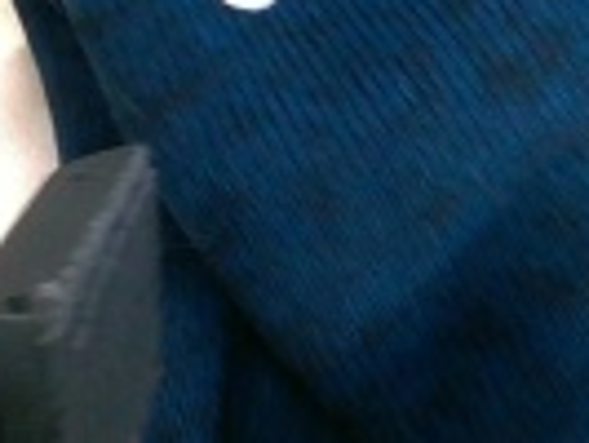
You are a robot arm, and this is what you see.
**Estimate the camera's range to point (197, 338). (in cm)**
The camera is 13.3 cm from point (197, 338).

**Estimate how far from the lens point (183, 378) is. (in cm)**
I'd say 13.0 cm.

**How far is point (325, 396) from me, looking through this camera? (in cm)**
The depth is 12.3 cm.

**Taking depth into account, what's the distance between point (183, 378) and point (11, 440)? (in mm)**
Close to 57 mm.

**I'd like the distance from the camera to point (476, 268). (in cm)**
12.9 cm, roughly.

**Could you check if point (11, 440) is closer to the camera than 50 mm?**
no

